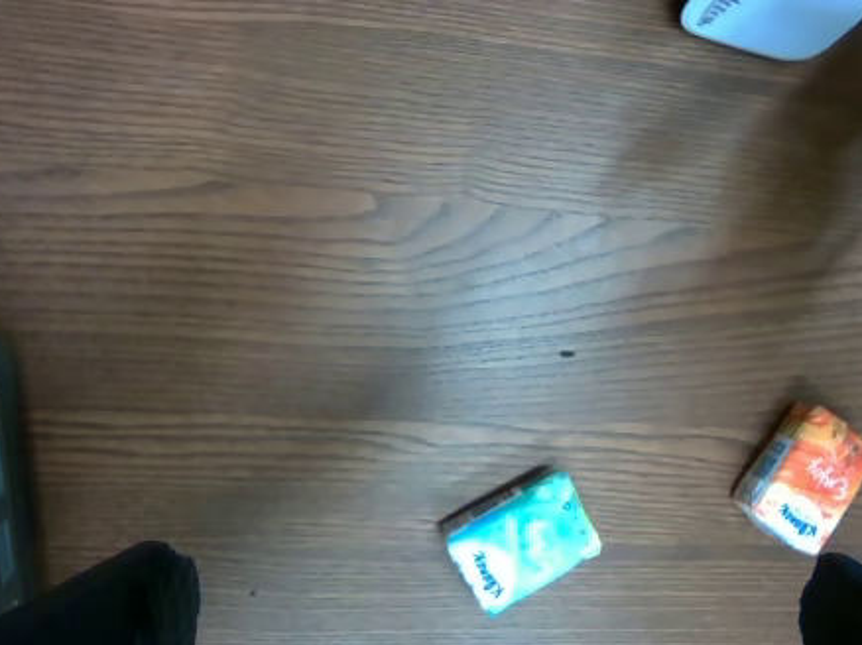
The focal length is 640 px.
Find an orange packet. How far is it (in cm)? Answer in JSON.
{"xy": [801, 480], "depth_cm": 36.7}
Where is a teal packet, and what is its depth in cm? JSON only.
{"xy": [522, 537], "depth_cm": 34.1}
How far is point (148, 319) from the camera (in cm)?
32.9
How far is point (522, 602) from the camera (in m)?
0.37
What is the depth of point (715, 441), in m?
0.39
